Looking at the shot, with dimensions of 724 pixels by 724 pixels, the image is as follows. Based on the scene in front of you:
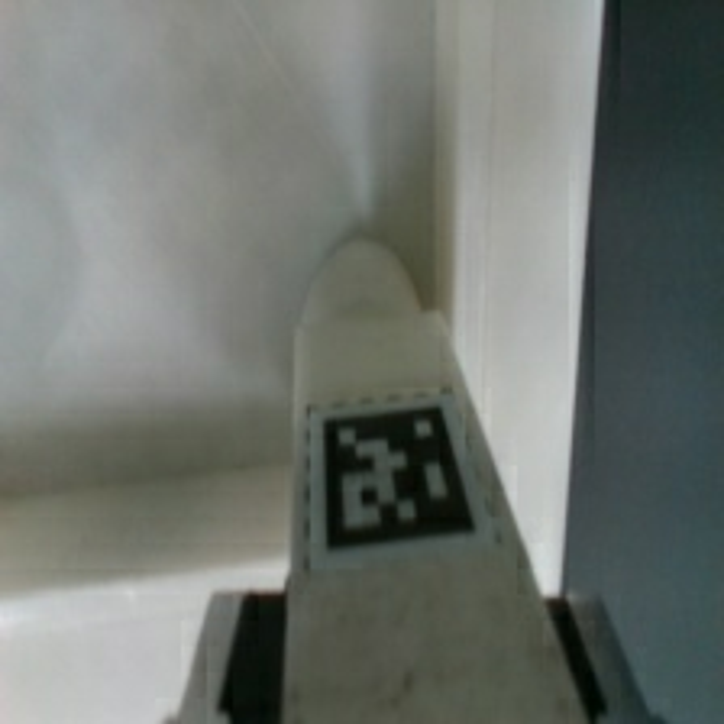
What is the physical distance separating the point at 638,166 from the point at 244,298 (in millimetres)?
105

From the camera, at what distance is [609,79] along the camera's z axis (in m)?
0.127

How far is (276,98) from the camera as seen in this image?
0.123 m

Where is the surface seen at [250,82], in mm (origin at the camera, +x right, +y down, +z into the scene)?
(-28, -37, 122)

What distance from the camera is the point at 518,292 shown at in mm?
109

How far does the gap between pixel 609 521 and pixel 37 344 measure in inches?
6.54

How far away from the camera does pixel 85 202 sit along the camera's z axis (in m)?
0.127

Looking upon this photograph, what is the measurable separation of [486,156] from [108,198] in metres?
0.091

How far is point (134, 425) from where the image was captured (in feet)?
0.461

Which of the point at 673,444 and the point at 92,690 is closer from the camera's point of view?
the point at 92,690

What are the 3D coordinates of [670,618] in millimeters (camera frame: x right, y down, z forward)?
(100, 49, 169)

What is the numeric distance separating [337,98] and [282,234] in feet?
0.078

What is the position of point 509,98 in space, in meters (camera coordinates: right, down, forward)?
(0.028, -0.028, 0.100)

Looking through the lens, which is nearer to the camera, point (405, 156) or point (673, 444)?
point (405, 156)

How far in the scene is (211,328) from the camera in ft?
0.444

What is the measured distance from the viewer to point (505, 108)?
0.100 m

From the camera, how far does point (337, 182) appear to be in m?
0.128

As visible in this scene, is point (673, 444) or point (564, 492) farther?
point (673, 444)

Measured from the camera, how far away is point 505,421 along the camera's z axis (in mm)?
116

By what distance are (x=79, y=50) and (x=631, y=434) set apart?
15.8 centimetres
